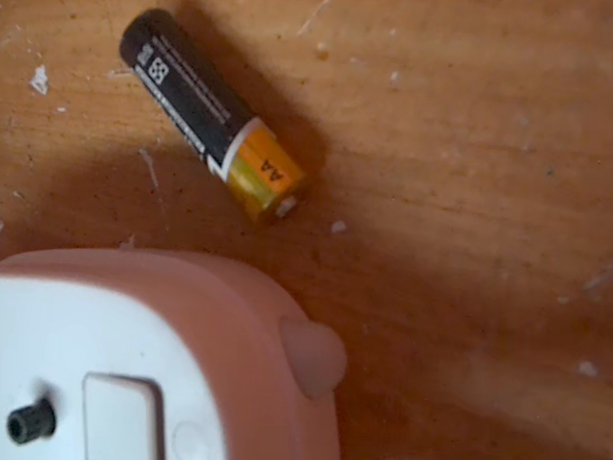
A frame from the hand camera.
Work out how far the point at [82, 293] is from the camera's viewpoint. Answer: About 101 millimetres.
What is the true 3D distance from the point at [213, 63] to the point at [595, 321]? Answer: About 83 millimetres.
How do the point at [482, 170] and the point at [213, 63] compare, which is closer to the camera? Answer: The point at [482, 170].
